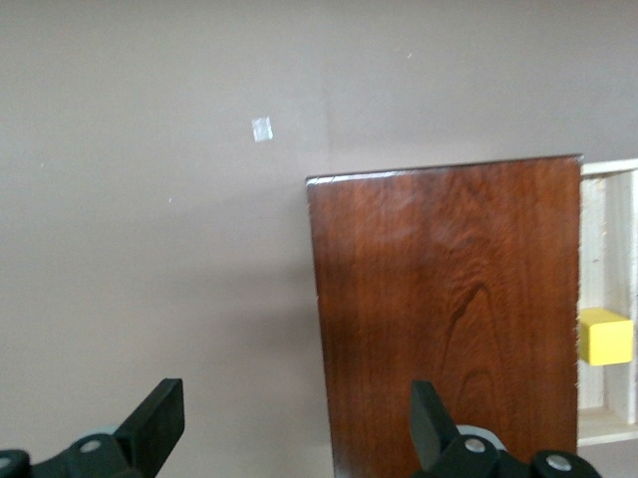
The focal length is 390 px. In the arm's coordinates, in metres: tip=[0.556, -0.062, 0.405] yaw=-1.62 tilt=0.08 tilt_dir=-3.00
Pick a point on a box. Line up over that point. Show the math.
Box: at (448, 318)
Spot straight below the gripper: (310, 238)
Gap right in the picture ≈ 0.135 m
Gap up in the picture ≈ -0.049 m
Picture right, in the arm's axes = (cos(yaw), sin(yaw)) = (cos(-1.62), sin(-1.62)) = (-0.049, -0.999)
Picture up, in the arm's axes = (-sin(yaw), cos(yaw)) = (0.999, -0.049)
Move = gap right × picture right + gap up × picture up = 0.135 × (-0.049, -0.999) + (-0.049) × (0.999, -0.049) = (-0.056, -0.132) m
Goal = tip + move = (0.556, -0.062) + (-0.056, -0.132) = (0.500, -0.194) m
Length of the move = √((-0.056)² + (-0.132)²) = 0.143 m
Lined up already (within 0.02 m)? 0.143 ≥ 0.02, so no
